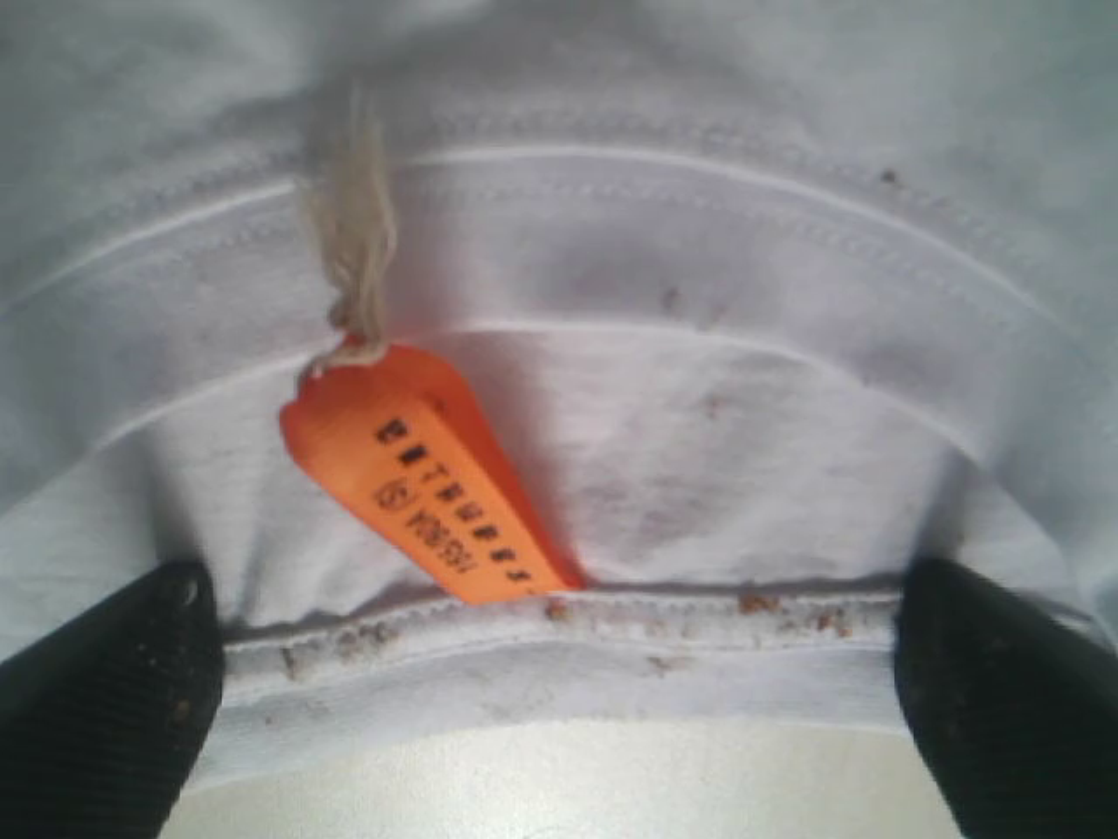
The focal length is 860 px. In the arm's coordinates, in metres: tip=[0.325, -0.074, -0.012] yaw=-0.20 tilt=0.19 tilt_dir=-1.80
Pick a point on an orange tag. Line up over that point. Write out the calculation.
Orange tag: at (393, 436)
Where the gripper would land: (567, 627)
Error right in the image ≈ -0.020 m
Error up in the image ≈ 0.041 m
Image right, in the arm's axes = (cos(yaw), sin(yaw)) = (cos(-0.20), sin(-0.20)) = (0.980, -0.199)
Image up, in the arm's axes = (-sin(yaw), cos(yaw)) = (0.199, 0.980)
Move = error right * image right + error up * image up = -0.020 * (0.980, -0.199) + 0.041 * (0.199, 0.980) = (-0.011, 0.044) m
New position = tip + move = (0.325, -0.074) + (-0.011, 0.044) = (0.314, -0.030) m
Length of the move = sqrt((-0.011)^2 + 0.044^2) = 0.045 m
Already lined up (within 0.02 m)? 0.045 >= 0.02, so no
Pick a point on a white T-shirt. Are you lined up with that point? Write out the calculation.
White T-shirt: at (762, 270)
Where the gripper would land: (567, 627)
Error right in the image ≈ 0.017 m
Error up in the image ≈ 0.056 m
Image right, in the arm's axes = (cos(yaw), sin(yaw)) = (cos(-0.20), sin(-0.20)) = (0.980, -0.199)
Image up, in the arm's axes = (-sin(yaw), cos(yaw)) = (0.199, 0.980)
Move = error right * image right + error up * image up = 0.017 * (0.980, -0.199) + 0.056 * (0.199, 0.980) = (0.028, 0.051) m
New position = tip + move = (0.325, -0.074) + (0.028, 0.051) = (0.353, -0.023) m
Length of the move = sqrt(0.028^2 + 0.051^2) = 0.058 m
Lined up (within 0.02 m)? 0.058 >= 0.02, so no
